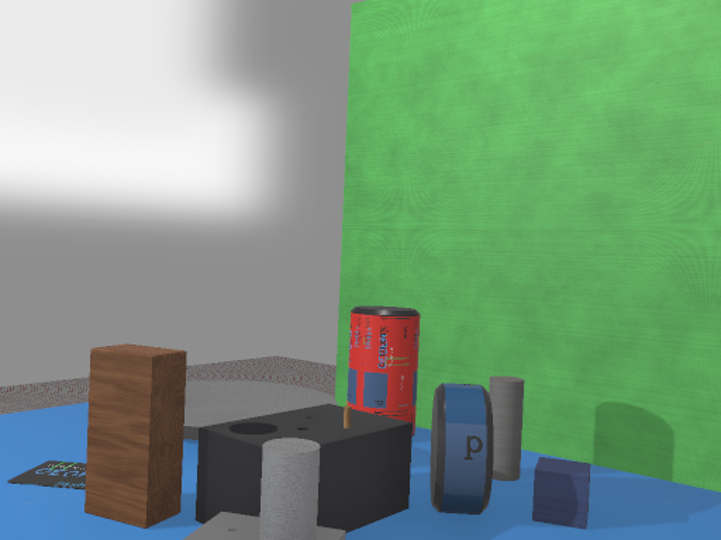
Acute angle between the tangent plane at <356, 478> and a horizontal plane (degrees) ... 90°
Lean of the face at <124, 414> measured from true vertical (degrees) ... 0°
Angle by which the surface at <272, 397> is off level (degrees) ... 24°
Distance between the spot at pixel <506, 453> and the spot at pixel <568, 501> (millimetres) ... 93mm
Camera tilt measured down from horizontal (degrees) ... 1°
